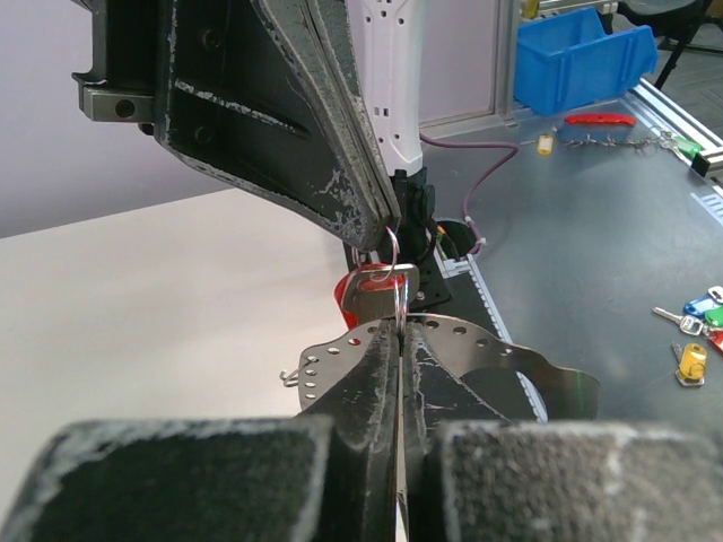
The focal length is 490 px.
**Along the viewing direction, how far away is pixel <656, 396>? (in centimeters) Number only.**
46.3

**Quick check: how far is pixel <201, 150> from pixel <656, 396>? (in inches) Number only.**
19.3

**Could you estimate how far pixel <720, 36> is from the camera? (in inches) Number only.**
102.5

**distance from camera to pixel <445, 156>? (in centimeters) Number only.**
79.9

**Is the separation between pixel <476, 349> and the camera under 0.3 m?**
Yep

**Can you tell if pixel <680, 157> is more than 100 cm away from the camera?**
Nope

